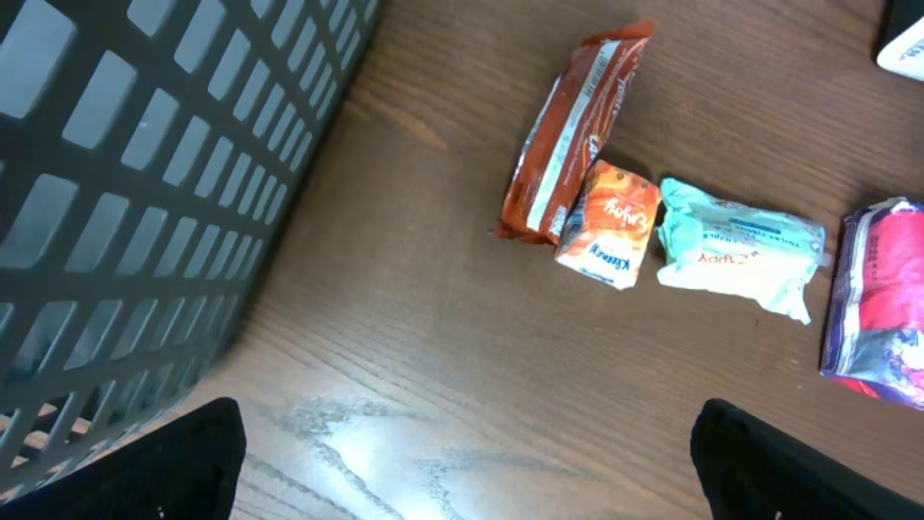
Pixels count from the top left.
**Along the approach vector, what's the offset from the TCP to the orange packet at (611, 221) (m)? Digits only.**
0.215

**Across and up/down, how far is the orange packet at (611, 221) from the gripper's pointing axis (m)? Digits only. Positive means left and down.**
(-0.095, 0.039)

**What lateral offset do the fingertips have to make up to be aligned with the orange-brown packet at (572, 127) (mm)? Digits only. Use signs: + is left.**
-71

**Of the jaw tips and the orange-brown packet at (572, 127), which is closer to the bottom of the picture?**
the jaw tips

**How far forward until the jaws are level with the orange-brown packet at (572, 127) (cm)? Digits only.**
24.9

